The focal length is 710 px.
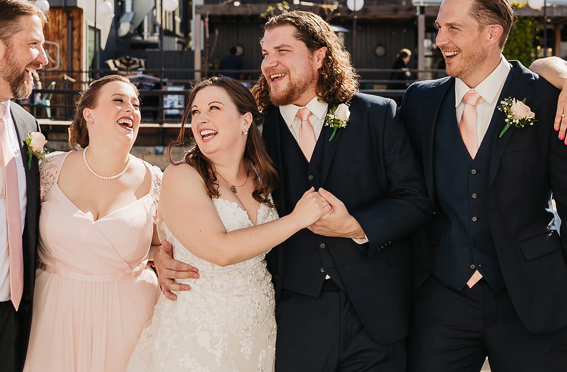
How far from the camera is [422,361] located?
9.90 ft

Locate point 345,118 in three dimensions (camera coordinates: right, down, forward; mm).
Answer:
(267, -293, 3008)

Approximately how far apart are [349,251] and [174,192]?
763 mm

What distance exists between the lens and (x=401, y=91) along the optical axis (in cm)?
1591

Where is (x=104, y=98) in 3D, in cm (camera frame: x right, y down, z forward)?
(-83, -41, 330)

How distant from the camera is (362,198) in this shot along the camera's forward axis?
10.0 ft

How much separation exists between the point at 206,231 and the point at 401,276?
866 mm

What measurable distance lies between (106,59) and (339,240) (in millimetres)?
21546

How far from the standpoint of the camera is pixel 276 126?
3.18 metres

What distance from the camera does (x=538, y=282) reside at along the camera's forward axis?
2909mm

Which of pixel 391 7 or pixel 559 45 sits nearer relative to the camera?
pixel 391 7

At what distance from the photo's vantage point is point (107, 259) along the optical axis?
126 inches

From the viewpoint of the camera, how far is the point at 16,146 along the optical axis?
3.08 m

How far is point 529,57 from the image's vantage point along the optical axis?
19558 mm

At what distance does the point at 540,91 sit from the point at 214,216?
1507mm

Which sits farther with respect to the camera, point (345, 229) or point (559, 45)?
point (559, 45)

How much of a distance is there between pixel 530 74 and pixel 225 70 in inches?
522

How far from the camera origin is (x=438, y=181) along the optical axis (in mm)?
3077

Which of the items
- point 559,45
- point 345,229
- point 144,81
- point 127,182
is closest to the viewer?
point 345,229

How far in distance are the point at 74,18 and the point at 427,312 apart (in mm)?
19290

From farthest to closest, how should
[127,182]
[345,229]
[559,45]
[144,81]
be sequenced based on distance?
1. [559,45]
2. [144,81]
3. [127,182]
4. [345,229]

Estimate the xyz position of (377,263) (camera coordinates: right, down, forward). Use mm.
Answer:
(399, 323, 2979)

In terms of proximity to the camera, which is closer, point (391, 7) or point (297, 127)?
point (297, 127)
